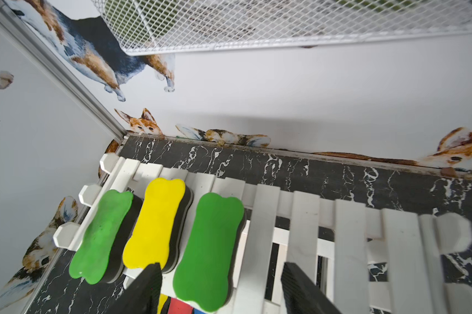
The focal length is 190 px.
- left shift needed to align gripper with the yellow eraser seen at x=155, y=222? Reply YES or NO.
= YES
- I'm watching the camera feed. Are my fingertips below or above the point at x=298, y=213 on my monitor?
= below
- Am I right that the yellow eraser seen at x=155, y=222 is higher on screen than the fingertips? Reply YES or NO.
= YES
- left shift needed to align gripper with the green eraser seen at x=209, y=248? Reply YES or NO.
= YES
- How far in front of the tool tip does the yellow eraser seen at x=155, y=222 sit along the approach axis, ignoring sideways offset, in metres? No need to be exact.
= 0.05
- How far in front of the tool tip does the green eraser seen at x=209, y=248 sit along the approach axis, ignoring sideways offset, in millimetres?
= 31
